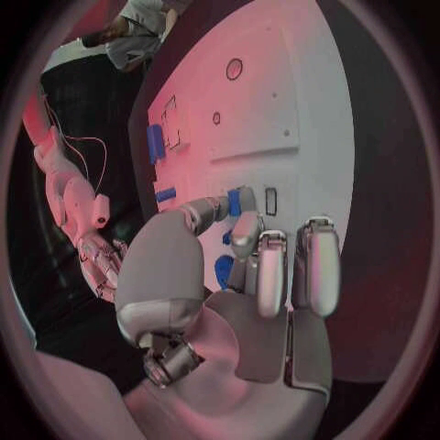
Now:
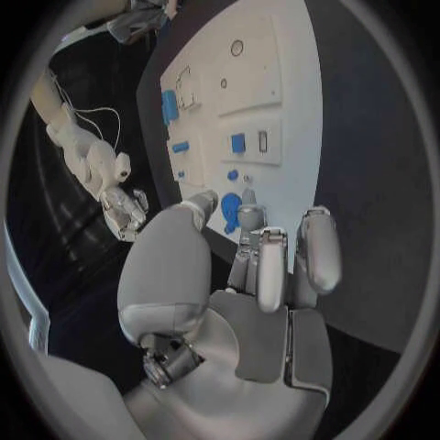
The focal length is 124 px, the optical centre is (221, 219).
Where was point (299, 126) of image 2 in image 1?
[322, 183]
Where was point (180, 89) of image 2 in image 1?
[166, 124]
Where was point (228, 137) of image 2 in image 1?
[223, 191]
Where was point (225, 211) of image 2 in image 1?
[221, 277]
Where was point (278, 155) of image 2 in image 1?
[291, 222]
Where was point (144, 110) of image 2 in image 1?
[134, 143]
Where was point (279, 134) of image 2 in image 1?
[294, 193]
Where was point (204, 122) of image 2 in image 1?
[193, 167]
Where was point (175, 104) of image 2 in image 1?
[161, 142]
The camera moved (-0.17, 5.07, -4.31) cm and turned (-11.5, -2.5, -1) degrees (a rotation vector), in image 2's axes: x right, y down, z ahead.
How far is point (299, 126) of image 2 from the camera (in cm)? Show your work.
In image 1: (322, 183)
Lens distortion: too large to triangulate
Depth by eye ≈ 12.0 cm
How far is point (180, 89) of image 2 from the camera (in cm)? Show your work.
In image 1: (166, 124)
Lens distortion: too large to triangulate
Depth by eye ≈ 21.5 cm
